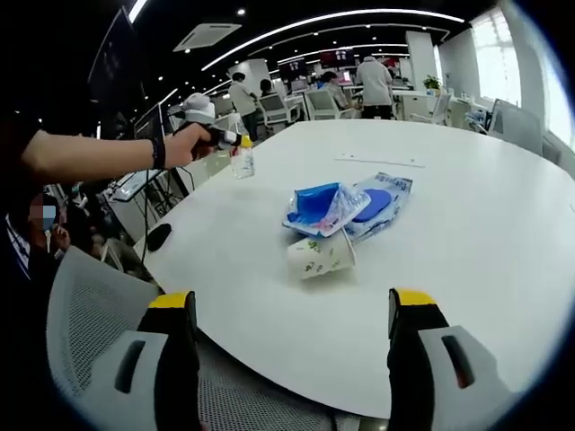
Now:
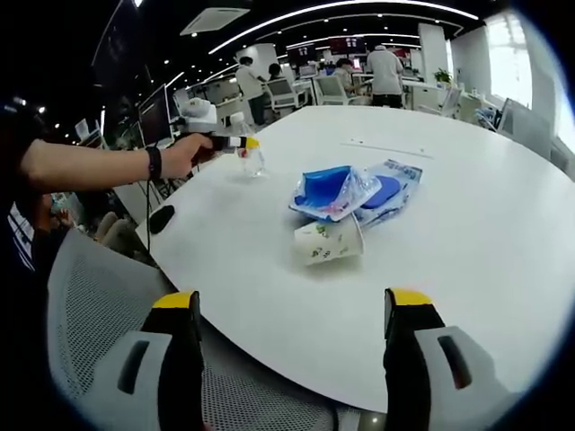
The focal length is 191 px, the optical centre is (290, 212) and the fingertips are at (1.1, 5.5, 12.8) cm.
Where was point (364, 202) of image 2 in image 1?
[354, 217]
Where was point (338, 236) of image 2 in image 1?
[329, 251]
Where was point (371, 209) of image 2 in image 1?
[362, 223]
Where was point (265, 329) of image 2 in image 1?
[262, 341]
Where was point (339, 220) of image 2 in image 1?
[329, 235]
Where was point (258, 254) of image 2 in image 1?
[254, 270]
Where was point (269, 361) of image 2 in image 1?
[267, 372]
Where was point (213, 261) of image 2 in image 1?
[210, 277]
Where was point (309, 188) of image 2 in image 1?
[301, 205]
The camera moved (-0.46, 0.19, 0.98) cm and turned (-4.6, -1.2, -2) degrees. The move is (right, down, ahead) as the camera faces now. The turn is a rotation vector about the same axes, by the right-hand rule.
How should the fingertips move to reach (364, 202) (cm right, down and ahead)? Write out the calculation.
In image 1: (354, 217)
Lens distortion: small
Without the rotation = (354, 217) rotated by (4.6, 1.2, 2) degrees = (359, 204)
Shift in x = 359 - 364 = -5 px, too small to triangulate
Depth by eye ≈ 22.7 cm
Right of the camera ≈ 9.3 cm
Down from the camera ≈ -1.2 cm
From the fingertips = (right, down, depth) - fingertips = (9.3, -1.2, 22.7) - (1.1, 5.5, 12.8) = (8.2, -6.7, 9.9) cm
Would closing now pinch that exact spot? no
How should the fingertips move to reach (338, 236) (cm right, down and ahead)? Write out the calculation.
In image 1: (329, 251)
Lens distortion: small
Without the rotation = (329, 251) rotated by (4.6, 1.2, 2) degrees = (332, 237)
Shift in x = 332 - 338 = -6 px, too small to triangulate
Depth by eye ≈ 22.3 cm
Right of the camera ≈ 5.7 cm
Down from the camera ≈ 3.0 cm
From the fingertips = (right, down, depth) - fingertips = (5.7, 3.0, 22.3) - (1.1, 5.5, 12.8) = (4.6, -2.5, 9.5) cm
Would closing now pinch that exact spot? no
